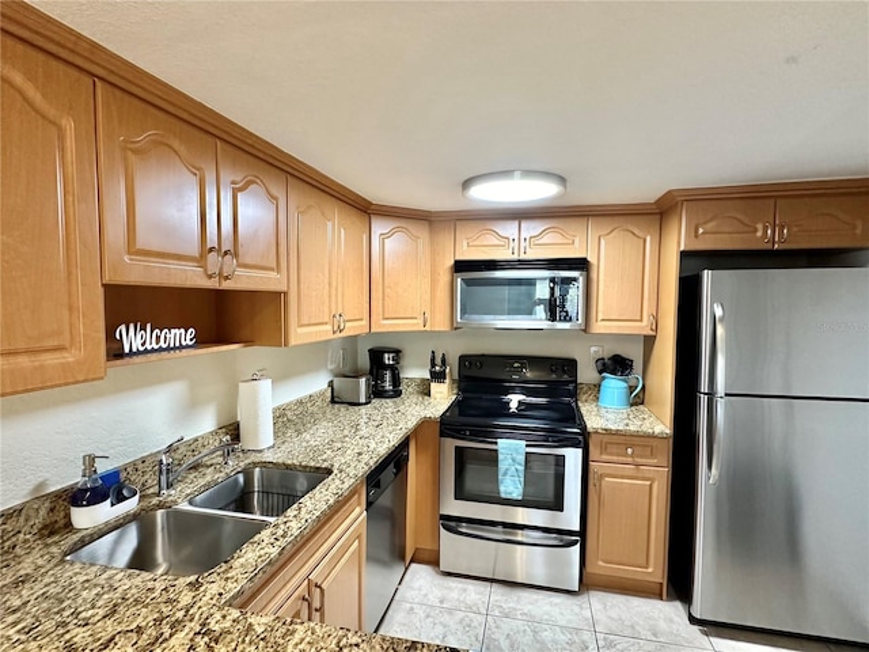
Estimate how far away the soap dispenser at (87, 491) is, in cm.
126.0
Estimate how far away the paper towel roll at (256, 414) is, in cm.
188.3
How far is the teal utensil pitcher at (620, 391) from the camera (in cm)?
265.8
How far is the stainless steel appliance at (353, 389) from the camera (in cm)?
274.6
